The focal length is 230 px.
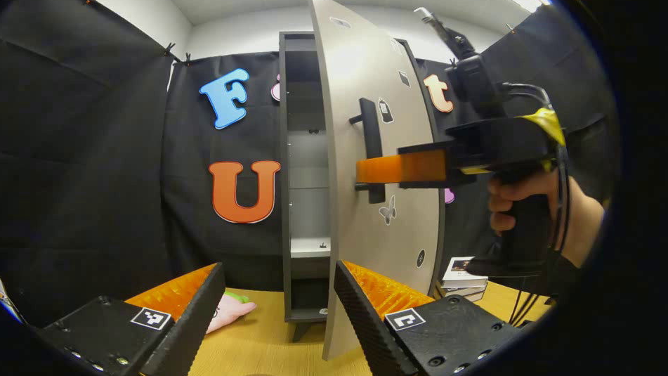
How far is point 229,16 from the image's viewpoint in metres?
1.326

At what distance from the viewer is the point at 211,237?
0.808m

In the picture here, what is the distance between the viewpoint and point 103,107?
1.440 feet

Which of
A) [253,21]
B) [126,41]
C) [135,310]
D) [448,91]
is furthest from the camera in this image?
[253,21]

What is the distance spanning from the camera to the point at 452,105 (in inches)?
42.68

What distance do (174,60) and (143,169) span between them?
0.763m

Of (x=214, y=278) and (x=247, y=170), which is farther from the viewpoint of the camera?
(x=247, y=170)

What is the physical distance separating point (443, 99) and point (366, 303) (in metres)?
1.299

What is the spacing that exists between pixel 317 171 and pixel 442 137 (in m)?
0.772

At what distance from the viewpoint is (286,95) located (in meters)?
0.453

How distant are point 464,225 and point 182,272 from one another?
54.96 inches

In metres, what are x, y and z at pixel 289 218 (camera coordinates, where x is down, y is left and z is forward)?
(0.072, 0.089, 0.453)

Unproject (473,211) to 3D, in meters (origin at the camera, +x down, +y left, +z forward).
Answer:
(0.161, -0.747, 1.028)

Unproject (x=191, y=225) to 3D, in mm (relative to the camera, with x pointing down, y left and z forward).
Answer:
(196, 585, 797)

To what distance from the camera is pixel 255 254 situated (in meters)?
0.823

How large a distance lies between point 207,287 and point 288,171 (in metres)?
0.367

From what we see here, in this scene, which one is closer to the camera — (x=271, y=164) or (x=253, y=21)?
(x=271, y=164)

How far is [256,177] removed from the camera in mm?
849

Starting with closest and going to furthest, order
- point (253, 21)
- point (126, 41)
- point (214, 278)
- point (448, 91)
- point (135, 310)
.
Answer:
point (135, 310) → point (214, 278) → point (126, 41) → point (448, 91) → point (253, 21)

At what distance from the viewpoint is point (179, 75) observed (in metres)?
0.819

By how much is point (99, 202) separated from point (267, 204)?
0.661m

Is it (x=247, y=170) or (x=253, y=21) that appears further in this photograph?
(x=253, y=21)

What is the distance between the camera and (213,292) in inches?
4.46
